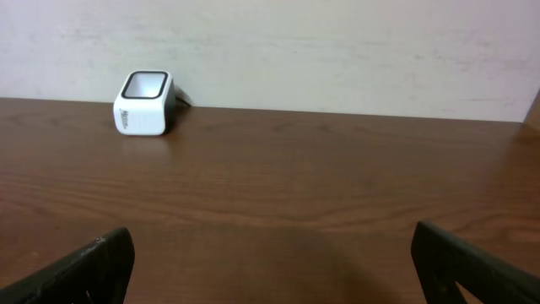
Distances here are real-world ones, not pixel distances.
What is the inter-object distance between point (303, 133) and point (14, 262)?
16.79 inches

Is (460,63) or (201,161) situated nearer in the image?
(201,161)

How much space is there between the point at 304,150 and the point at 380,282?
24.5 centimetres

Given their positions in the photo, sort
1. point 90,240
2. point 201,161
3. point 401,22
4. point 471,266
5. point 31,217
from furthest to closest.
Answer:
point 401,22 > point 201,161 > point 31,217 > point 90,240 > point 471,266

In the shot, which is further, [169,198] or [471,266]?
[169,198]

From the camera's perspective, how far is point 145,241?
293 millimetres

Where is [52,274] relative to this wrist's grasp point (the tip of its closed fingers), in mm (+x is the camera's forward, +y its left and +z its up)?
(-30, 51, 5)

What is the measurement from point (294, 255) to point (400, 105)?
1.484ft

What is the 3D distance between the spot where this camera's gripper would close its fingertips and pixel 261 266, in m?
0.194

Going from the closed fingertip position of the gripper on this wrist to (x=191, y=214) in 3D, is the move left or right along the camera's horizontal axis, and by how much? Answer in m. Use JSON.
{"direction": "left", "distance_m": 0.091}

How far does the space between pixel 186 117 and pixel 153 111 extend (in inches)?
3.94

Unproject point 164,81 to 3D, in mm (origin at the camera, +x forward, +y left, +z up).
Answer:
(501, 188, 127)

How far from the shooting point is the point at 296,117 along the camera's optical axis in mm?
576

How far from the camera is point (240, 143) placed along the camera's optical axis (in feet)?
1.569

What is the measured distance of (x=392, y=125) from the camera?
0.562 meters

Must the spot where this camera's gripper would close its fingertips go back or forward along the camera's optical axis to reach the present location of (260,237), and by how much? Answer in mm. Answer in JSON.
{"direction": "forward", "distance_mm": 208}

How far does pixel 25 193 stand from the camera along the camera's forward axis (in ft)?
1.152

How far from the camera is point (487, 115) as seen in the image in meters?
0.593

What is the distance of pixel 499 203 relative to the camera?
36.5cm

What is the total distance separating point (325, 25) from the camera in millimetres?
520

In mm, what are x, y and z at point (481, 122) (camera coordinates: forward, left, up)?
(584, -461, 60)

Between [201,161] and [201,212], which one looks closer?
[201,212]

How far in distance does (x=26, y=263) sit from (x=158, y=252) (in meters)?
0.124

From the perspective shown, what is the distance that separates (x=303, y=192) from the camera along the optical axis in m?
0.371

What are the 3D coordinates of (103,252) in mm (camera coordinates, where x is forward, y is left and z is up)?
(77, 47, -29)

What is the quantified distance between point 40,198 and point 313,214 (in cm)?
34.5

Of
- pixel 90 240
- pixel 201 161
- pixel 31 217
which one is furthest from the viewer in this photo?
pixel 201 161
